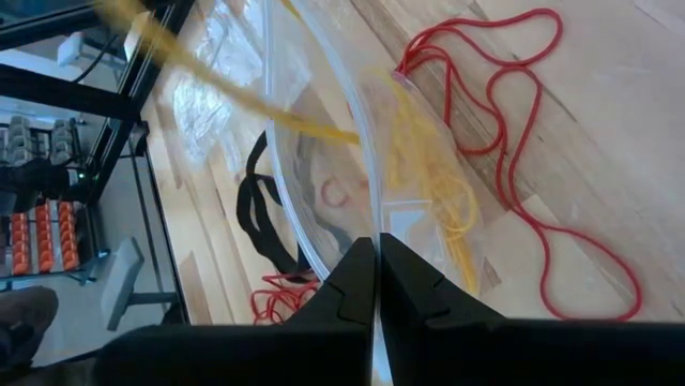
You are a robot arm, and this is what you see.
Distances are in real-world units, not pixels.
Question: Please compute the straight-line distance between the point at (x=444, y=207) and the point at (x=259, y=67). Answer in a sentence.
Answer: The segment joining the point at (x=444, y=207) and the point at (x=259, y=67) has a length of 25.2 cm.

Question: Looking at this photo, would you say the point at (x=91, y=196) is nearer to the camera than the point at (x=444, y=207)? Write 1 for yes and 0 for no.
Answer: 0

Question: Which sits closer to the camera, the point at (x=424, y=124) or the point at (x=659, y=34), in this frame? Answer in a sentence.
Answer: From the camera's viewpoint, the closer of the point at (x=424, y=124) and the point at (x=659, y=34) is the point at (x=659, y=34).

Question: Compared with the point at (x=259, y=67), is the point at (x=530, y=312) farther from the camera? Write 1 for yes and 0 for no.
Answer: 0

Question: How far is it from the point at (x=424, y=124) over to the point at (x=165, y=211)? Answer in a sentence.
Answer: Taking depth into account, the point at (x=424, y=124) and the point at (x=165, y=211) are 42.1 cm apart.

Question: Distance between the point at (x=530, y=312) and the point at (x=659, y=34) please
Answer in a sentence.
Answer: The actual distance between the point at (x=530, y=312) and the point at (x=659, y=34) is close to 14.8 cm.

